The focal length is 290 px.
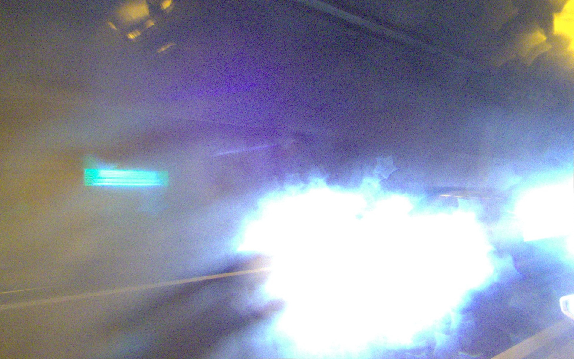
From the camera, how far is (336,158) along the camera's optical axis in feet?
26.4

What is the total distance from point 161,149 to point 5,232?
8.67 feet

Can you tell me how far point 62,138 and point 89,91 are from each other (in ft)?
2.97

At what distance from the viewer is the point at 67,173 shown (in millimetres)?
5084

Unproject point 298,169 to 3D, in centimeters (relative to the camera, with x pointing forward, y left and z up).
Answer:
(744, -24, 29)

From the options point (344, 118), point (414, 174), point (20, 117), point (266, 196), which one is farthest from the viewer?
point (414, 174)

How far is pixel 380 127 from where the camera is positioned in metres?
8.82

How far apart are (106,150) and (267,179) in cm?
327

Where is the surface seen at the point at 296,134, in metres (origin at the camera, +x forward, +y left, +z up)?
(7.34, -0.19, 1.14)

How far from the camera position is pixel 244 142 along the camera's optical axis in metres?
6.71

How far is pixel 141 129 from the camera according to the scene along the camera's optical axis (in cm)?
564

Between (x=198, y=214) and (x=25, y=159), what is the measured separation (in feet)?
9.63

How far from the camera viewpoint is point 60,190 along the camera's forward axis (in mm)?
5017

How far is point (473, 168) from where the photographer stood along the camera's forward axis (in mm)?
11714

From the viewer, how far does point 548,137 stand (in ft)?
49.2

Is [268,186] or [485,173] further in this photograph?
[485,173]

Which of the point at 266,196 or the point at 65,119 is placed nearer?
the point at 65,119

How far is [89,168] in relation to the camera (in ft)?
17.2

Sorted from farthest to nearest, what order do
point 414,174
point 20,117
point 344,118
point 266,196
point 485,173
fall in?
point 485,173 > point 414,174 > point 344,118 > point 266,196 > point 20,117

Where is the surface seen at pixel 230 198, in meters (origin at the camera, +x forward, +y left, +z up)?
(6.52, 1.30, -0.36)

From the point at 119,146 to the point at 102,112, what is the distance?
0.62 meters

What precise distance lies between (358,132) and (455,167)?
198 inches
